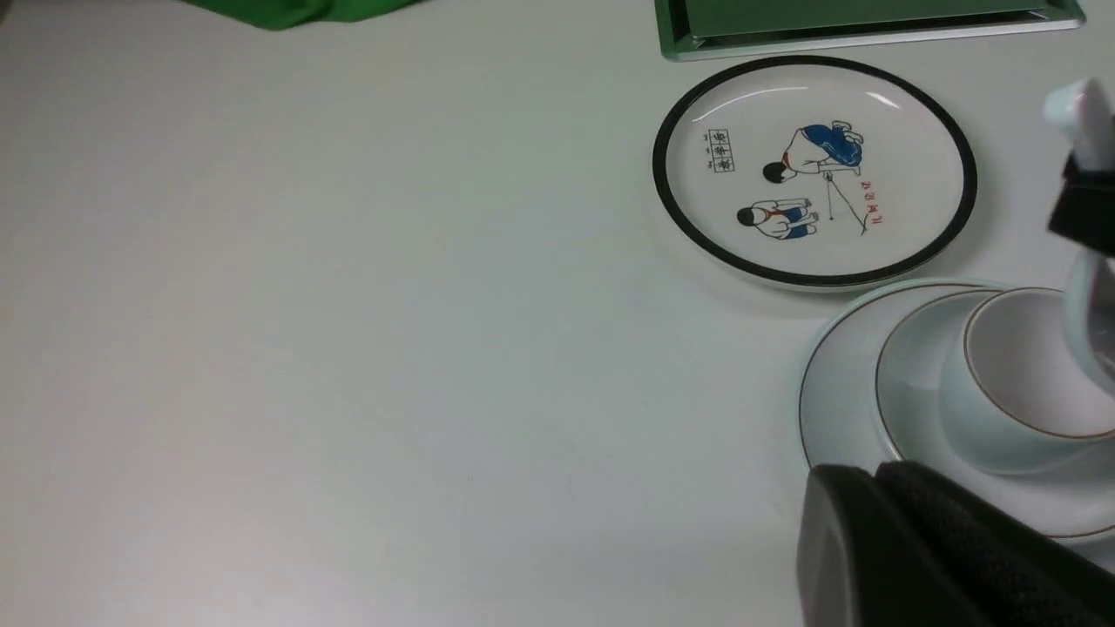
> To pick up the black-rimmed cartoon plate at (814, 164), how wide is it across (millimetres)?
Something like 189mm.
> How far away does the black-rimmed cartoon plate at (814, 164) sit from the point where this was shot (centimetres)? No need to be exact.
Looks like 50cm.
